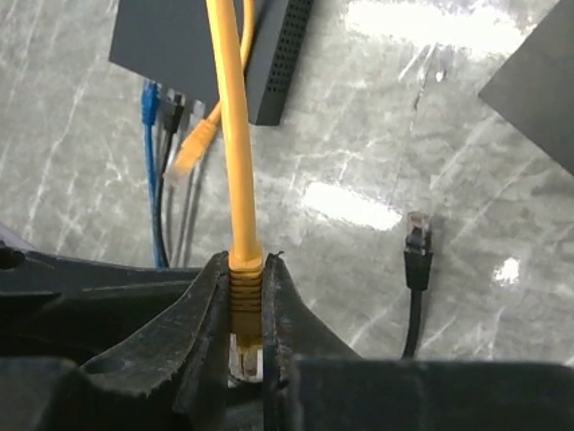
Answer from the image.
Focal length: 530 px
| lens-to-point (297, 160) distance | 0.342 meters. |
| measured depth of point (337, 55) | 0.317 meters. |
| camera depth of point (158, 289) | 0.151 meters. |
